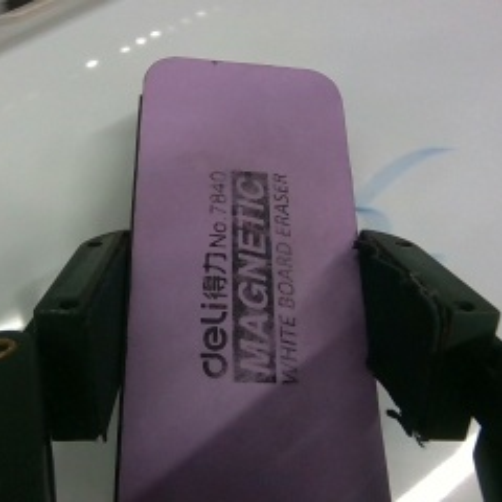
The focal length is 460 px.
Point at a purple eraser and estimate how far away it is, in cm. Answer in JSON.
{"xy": [252, 411], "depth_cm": 7.8}
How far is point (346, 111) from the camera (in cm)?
14.8
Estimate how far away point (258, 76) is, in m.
0.103
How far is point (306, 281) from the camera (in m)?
0.088
